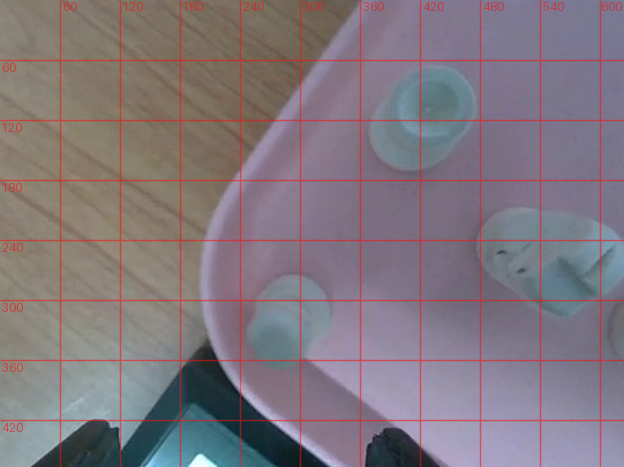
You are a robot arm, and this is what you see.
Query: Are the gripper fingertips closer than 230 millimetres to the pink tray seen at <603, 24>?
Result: yes
